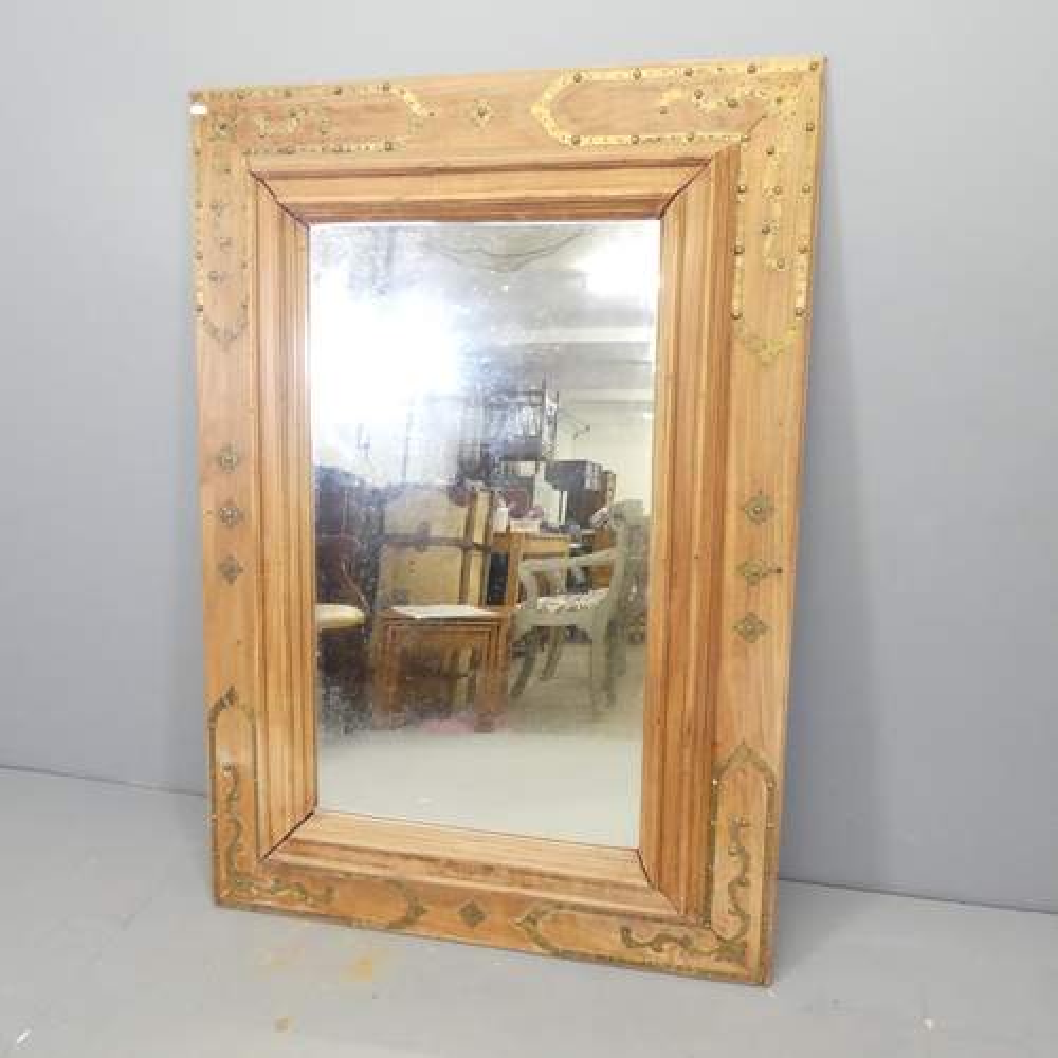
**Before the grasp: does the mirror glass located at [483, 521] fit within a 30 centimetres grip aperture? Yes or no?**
No

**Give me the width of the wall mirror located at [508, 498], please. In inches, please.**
It's about 31.2 inches across.

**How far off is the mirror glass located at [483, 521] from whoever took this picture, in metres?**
Roughly 1.452 metres.

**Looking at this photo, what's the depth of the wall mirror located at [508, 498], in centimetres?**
I'd say 144.3 centimetres.

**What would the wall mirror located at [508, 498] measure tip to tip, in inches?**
Looks like 45.6 inches.

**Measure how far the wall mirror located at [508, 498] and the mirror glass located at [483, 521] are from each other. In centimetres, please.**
Roughly 4.8 centimetres in a straight line.

